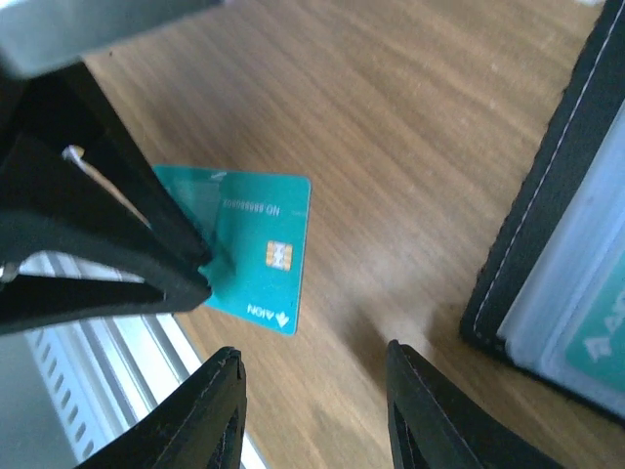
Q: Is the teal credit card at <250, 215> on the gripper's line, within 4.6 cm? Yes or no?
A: yes
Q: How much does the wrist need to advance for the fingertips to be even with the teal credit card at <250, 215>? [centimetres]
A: 5.6 cm
